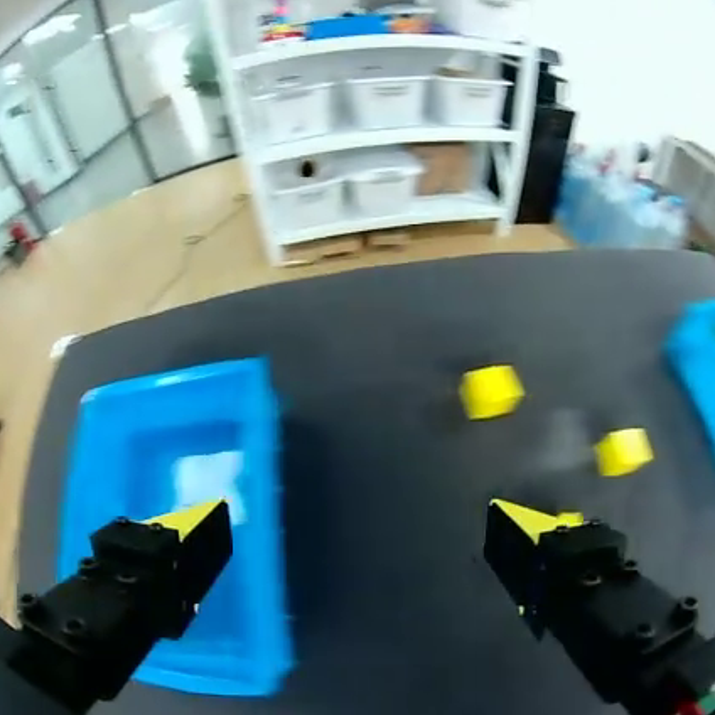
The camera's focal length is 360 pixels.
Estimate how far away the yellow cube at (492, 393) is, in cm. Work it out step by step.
Actual size ≈ 4.3 cm
Edge pixels: (485, 366), (498, 416)
Apparent size = √((498 − 485)² + (416 − 366)²) = 52 px
Depth = focal length × actual size ÷ apparent size = 360 × 4.3 ÷ 52 = 29.8 cm
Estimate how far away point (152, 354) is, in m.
0.36
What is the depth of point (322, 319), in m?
0.37
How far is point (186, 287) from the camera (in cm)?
155.0
